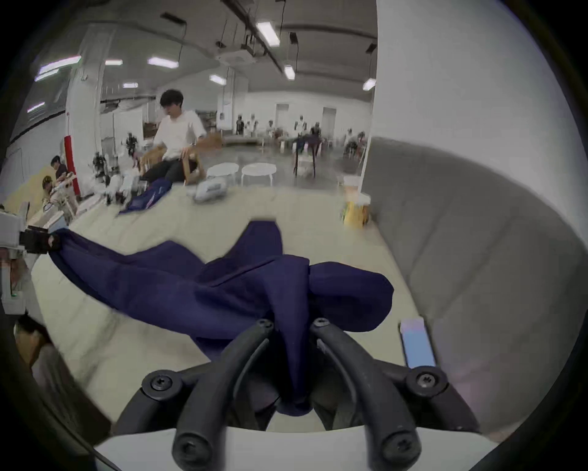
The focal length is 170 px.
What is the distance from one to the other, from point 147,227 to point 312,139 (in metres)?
2.782

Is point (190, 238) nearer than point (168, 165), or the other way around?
point (190, 238)

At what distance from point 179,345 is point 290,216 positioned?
1.871 feet

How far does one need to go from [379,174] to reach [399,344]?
62.8cm

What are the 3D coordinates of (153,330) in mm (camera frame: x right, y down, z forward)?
(-294, 196, 250)

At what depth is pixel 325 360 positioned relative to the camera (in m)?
0.066

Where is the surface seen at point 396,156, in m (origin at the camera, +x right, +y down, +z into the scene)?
(0.363, -0.280, 0.506)

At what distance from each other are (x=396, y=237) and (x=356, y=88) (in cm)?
750.1

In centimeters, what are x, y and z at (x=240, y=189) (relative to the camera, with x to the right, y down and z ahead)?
(-29.6, -25.9, 91.4)

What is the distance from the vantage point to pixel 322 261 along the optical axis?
1.581 ft

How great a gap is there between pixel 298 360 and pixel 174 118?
6.017ft

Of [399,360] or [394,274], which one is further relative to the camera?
[394,274]

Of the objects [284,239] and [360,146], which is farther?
[360,146]

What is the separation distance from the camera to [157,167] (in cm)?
114.8

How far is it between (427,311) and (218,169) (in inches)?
66.88

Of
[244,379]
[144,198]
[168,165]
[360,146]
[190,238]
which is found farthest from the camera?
[360,146]

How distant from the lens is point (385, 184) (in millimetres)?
598

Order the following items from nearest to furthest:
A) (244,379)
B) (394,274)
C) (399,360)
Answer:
1. (244,379)
2. (399,360)
3. (394,274)

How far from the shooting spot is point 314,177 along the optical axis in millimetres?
3022

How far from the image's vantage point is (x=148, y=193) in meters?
0.746

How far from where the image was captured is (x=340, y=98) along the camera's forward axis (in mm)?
5203

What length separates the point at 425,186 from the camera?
1.175 ft

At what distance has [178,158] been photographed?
1195 mm
